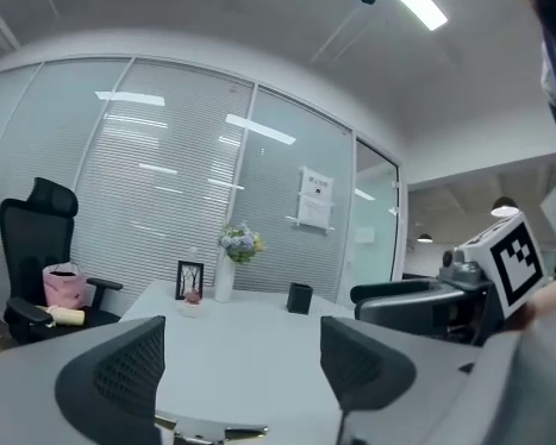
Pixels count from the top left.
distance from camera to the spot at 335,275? Roughly 154.3 centimeters.
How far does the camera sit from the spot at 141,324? Roughly 5.6 centimeters.
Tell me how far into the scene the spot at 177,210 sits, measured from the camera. Roughly 100.6 centimeters.
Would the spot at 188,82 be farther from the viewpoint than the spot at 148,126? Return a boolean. True
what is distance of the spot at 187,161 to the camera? Roughly 105.4 centimeters.
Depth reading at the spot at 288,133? Roughly 143.5 centimeters.
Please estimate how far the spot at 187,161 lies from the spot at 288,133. Roughly 84.3 centimeters.
